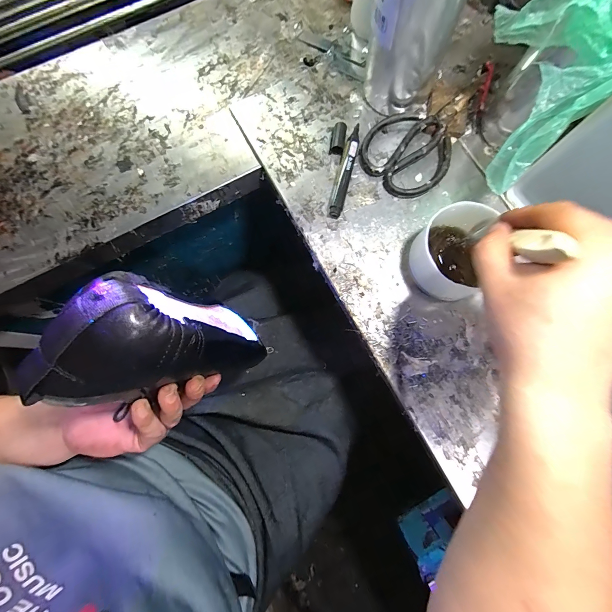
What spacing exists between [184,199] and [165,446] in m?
0.31

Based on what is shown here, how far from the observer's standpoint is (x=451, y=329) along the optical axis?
34.0 cm

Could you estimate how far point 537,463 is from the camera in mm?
155

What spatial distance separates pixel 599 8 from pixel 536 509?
33.7 centimetres

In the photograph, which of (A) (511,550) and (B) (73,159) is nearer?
(A) (511,550)

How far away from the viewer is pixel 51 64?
1.418ft

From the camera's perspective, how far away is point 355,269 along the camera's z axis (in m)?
0.35

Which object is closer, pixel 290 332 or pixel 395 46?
pixel 395 46

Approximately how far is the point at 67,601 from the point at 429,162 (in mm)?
525

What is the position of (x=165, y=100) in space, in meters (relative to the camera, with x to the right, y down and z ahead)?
(-0.193, -0.283, 0.408)

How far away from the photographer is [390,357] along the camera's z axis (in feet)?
1.10

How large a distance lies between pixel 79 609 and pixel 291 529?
27.7cm

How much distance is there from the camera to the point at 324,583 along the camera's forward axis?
89.8cm

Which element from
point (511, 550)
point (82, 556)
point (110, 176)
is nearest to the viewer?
point (511, 550)

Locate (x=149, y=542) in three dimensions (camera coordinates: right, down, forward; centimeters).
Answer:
(-14.1, 21.4, 26.8)

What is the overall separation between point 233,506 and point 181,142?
472mm

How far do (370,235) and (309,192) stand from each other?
9.4 centimetres

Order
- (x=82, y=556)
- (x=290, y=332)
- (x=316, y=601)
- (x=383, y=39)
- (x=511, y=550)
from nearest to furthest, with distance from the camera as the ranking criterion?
(x=511, y=550)
(x=82, y=556)
(x=383, y=39)
(x=290, y=332)
(x=316, y=601)

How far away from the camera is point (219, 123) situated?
0.40 metres

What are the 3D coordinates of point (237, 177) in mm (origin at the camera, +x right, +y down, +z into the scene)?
(-89, -166, 384)

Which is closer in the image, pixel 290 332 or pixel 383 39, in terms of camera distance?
pixel 383 39

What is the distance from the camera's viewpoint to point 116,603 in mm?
214

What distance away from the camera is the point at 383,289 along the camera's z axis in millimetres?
350
